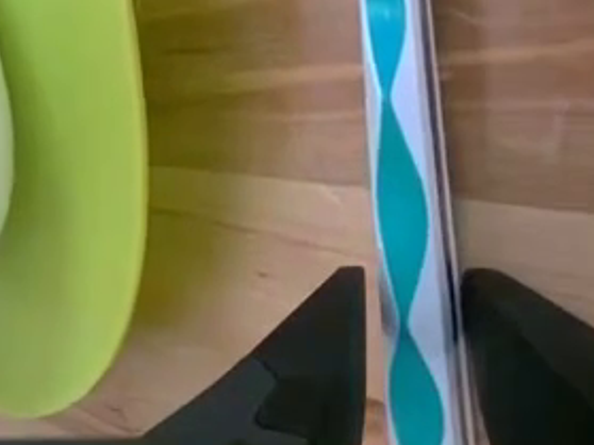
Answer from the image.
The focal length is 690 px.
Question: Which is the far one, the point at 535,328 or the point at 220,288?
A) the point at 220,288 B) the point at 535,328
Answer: A

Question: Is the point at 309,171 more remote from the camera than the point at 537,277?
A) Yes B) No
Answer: A

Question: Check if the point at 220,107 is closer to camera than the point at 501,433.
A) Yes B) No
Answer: B

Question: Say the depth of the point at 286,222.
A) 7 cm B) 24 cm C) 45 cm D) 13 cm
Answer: D

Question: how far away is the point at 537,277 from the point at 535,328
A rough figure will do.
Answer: 2 cm

